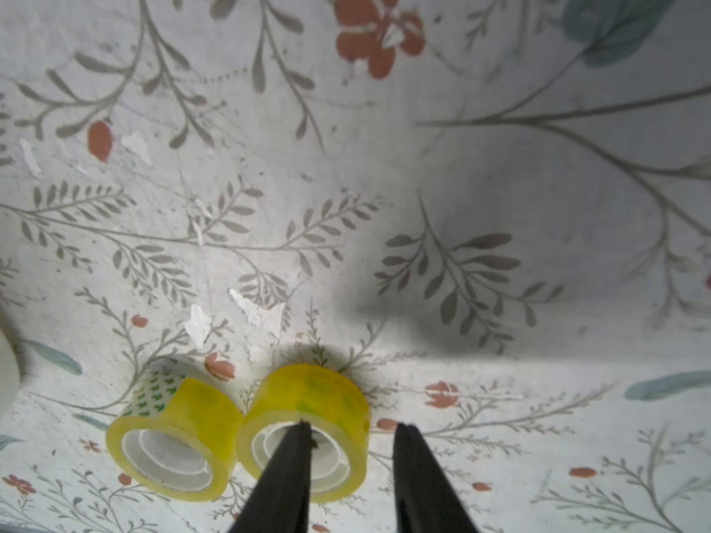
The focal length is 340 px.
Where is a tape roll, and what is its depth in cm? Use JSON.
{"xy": [173, 451], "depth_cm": 13.8}
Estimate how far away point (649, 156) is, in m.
0.08
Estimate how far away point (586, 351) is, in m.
0.10
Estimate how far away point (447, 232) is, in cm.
9.1
